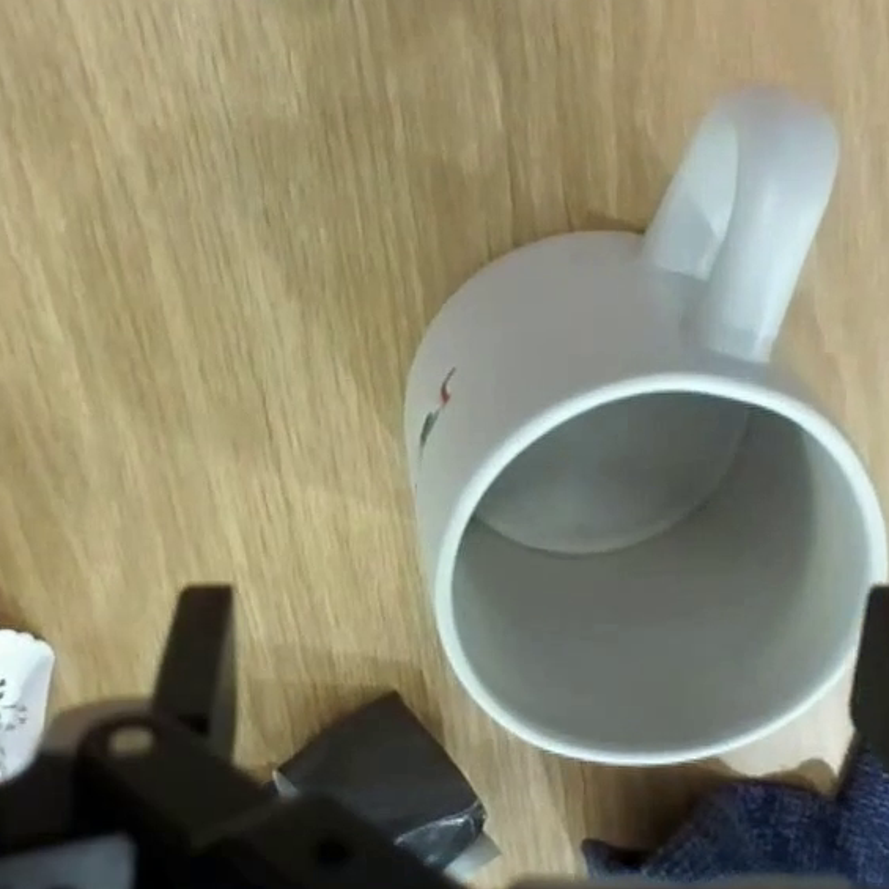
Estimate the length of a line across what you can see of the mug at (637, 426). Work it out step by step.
Real size ≈ 12.6 cm
Edges: (614, 233), (677, 762)
Size in the image = √((677 - 614)² + (762 - 233)²) = 533 px
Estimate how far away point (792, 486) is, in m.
0.273
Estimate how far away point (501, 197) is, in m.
0.296
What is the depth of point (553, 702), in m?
0.255
